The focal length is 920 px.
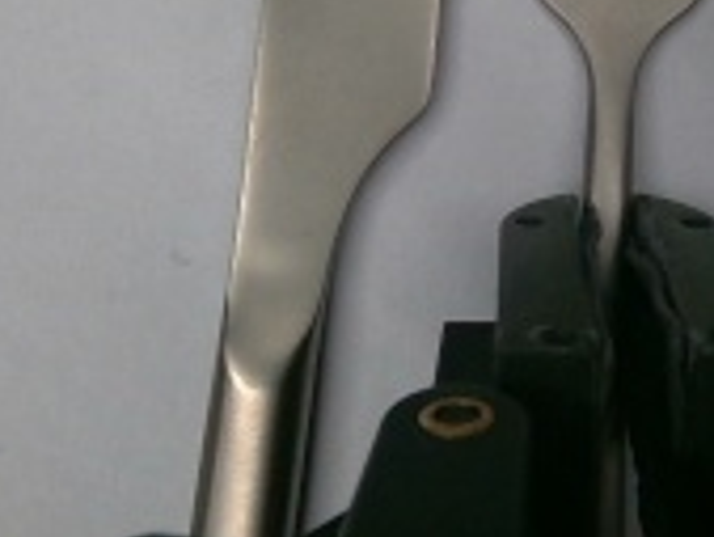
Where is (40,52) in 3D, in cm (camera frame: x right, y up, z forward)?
(-3.8, 2.6, 11.7)

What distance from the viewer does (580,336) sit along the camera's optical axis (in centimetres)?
7.0

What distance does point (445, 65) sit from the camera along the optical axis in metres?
0.11

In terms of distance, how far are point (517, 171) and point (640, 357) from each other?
3.5 cm

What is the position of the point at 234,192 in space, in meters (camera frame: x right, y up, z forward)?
(-0.014, 0.009, 0.114)

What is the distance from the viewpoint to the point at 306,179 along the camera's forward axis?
111 mm

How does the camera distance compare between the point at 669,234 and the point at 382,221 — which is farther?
the point at 382,221

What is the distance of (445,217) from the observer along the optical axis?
0.11 meters

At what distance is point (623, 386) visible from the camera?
0.08 m

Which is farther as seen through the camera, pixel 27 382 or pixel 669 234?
pixel 27 382

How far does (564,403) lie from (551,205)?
0.04m

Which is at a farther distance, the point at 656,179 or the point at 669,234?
the point at 656,179

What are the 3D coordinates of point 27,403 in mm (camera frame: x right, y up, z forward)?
(-39, -16, 120)

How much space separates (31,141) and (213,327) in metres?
0.03

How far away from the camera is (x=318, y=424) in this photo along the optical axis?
11.4 cm

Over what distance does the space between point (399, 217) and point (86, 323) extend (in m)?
0.04

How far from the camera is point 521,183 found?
0.11 meters

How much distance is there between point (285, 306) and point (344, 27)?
0.111ft

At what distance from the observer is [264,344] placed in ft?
0.37

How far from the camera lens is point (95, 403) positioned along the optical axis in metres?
0.12

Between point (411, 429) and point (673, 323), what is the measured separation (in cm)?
2.2
